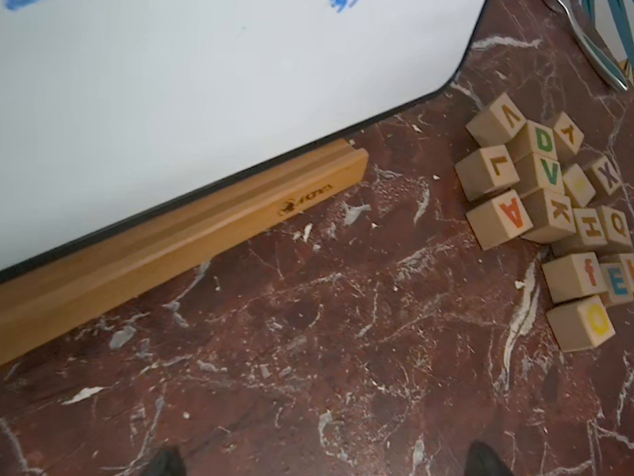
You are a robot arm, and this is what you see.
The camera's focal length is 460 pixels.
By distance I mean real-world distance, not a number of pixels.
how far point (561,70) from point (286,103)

407 mm

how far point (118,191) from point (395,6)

154 mm

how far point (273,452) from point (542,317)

234 mm

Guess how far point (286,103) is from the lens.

215 mm

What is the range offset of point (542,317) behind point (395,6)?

141 mm

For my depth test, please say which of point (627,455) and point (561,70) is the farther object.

point (561,70)

